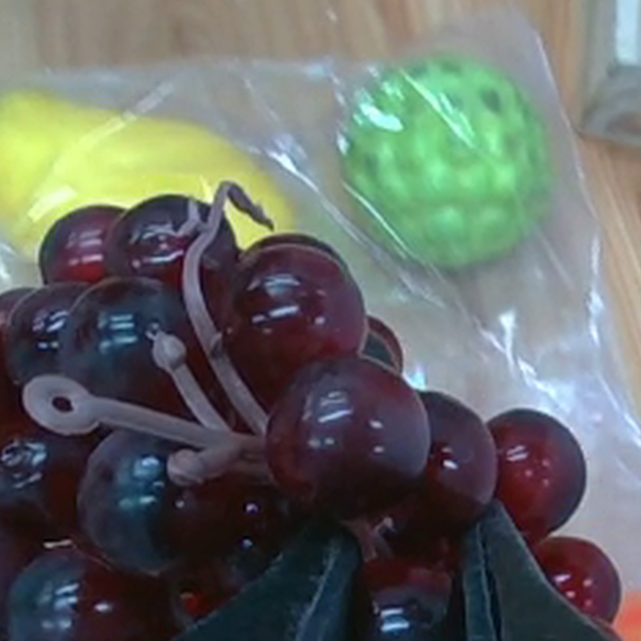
### Does the green round ball at (450,173) stretch wider than 4 cm? Write 1 for yes and 0 for no.
1

### Depth reading at the green round ball at (450,173)?
36.2 cm

### The yellow oval fruit at (53,154) is how far from the camera?
34.3 cm

